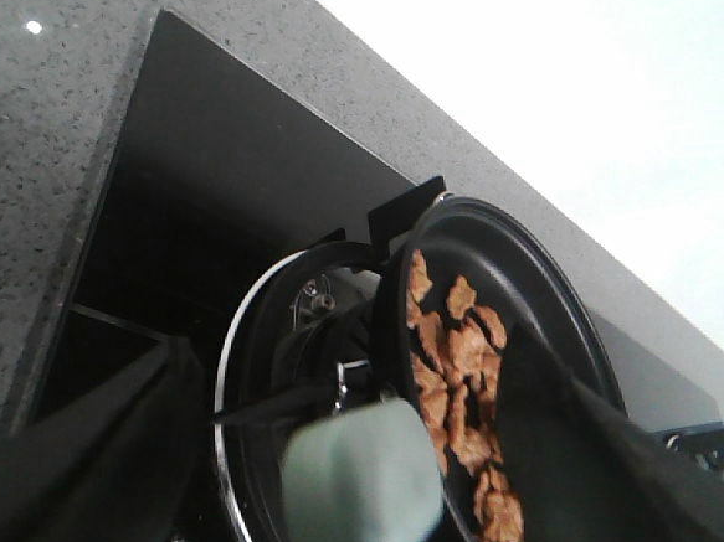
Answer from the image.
Which is the more faraway one, pixel (222, 371) or pixel (569, 145)? Answer: pixel (569, 145)
I'd like the distance from the camera to the meat at (460, 373). Answer: ~9.3 inches
need distance pixel (167, 277) to the meat at (460, 373) Answer: ~4.8 inches
For this image, determine the depth of pixel (56, 471). Answer: ~2.7 inches
How far does pixel (311, 390) sit from pixel (76, 366)? Answer: ~3.2 inches
Is pixel (76, 366) nearer to the camera than pixel (167, 277), or the other way round? Answer: pixel (76, 366)
